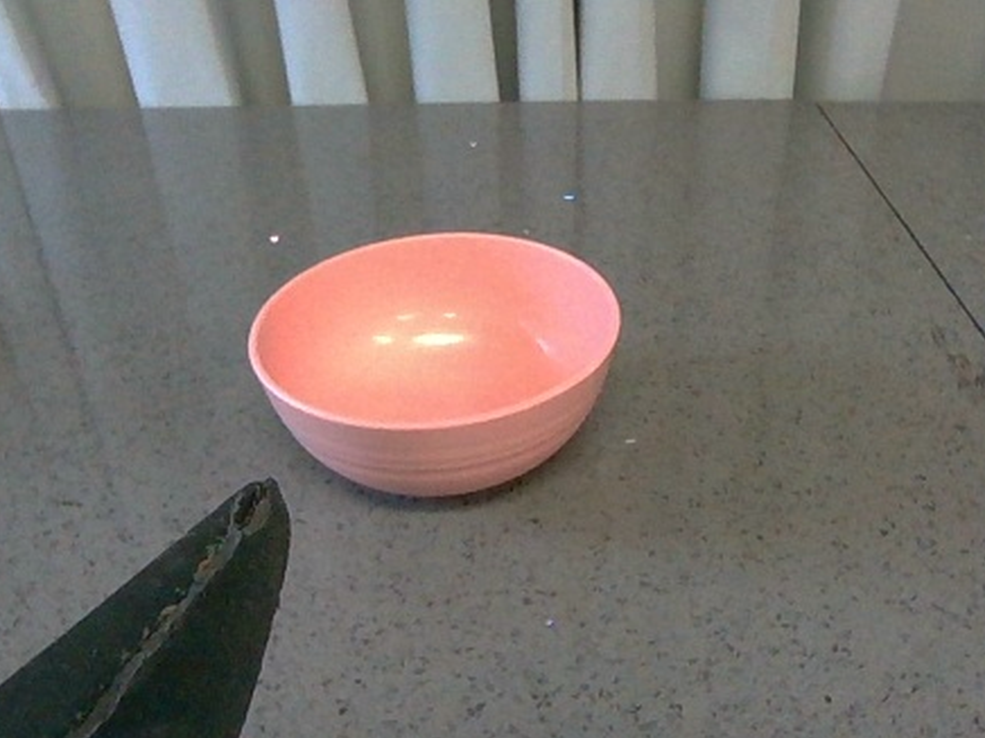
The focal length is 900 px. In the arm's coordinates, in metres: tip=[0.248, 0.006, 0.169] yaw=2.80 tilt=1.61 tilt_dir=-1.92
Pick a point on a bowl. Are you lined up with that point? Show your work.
Bowl: at (432, 357)
Spot straight below the gripper: below the image
Gap right in the image ≈ -0.064 m
Gap up in the image ≈ 0.260 m
Image right, in the arm's axes = (cos(yaw), sin(yaw)) = (cos(2.80), sin(2.80)) = (-0.942, 0.335)
Image up, in the arm's axes = (-sin(yaw), cos(yaw)) = (-0.335, -0.942)
Move = gap right * image right + gap up * image up = -0.064 * (-0.942, 0.335) + 0.260 * (-0.335, -0.942) = (-0.027, -0.266) m
New position = tip + move = (0.248, 0.006) + (-0.027, -0.266) = (0.221, -0.260) m
Length of the move = sqrt((-0.027)^2 + (-0.266)^2) = 0.267 m
Lined up (within 0.02 m)? 0.267 >= 0.02, so no
